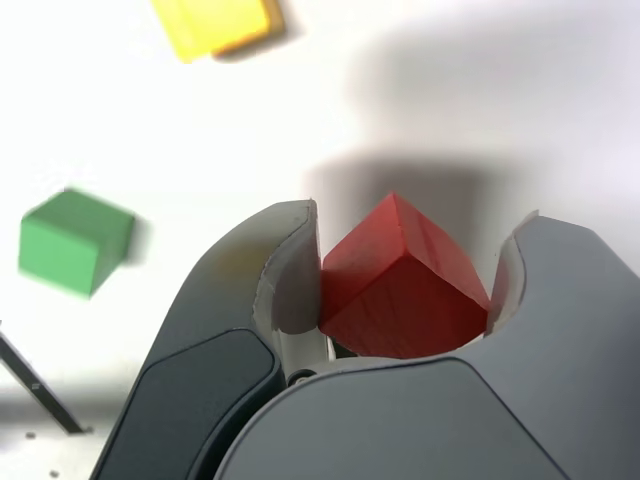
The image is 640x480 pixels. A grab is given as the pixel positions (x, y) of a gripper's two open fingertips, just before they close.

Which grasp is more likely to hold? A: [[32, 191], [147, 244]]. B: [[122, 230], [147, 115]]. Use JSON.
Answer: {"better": "A", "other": "finger_hits_object"}

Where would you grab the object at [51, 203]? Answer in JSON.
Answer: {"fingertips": [[41, 187], [111, 279]]}

